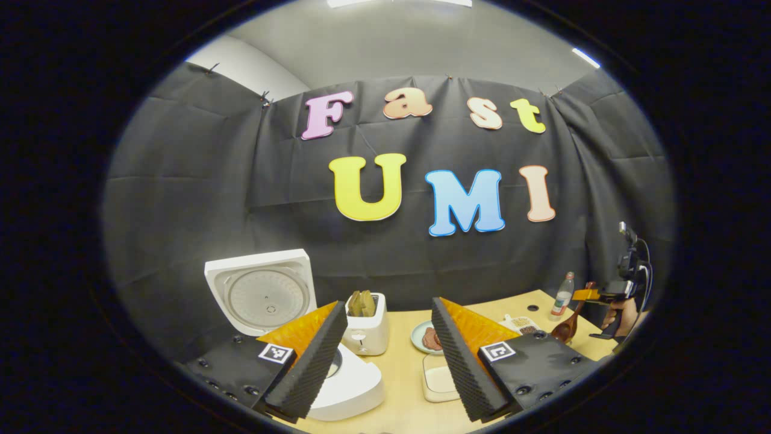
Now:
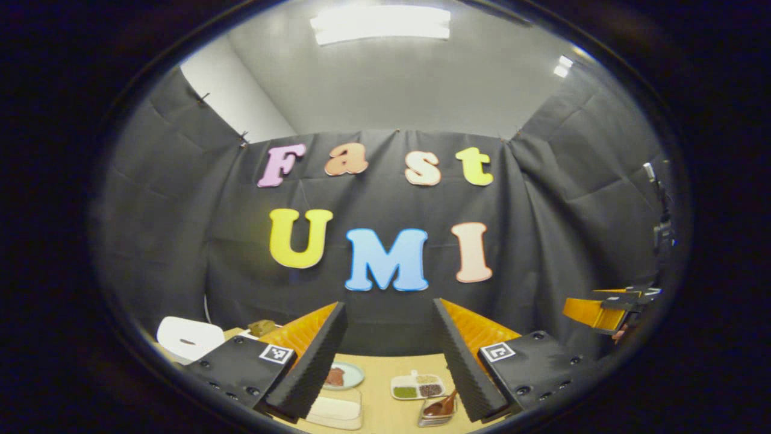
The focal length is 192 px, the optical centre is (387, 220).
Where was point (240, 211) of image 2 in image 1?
[291, 169]
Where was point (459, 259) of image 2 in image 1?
[528, 199]
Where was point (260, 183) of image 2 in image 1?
[305, 135]
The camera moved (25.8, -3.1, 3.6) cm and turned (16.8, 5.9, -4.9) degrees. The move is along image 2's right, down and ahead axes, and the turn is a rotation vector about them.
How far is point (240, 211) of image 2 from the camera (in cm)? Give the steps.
Same point in image 1: (291, 169)
Lens distortion: too large to triangulate
Depth ≈ 87.4 cm
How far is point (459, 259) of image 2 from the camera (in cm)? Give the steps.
Same point in image 1: (528, 199)
Lens distortion: too large to triangulate
Depth ≈ 72.0 cm
